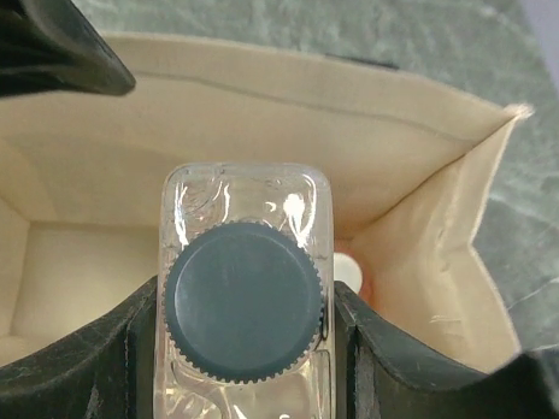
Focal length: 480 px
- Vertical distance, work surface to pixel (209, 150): 17 cm
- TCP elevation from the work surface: 29 cm
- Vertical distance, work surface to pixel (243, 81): 24 cm
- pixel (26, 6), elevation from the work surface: 32 cm
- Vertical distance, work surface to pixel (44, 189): 7 cm
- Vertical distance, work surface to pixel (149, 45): 25 cm
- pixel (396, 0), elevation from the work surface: 0 cm
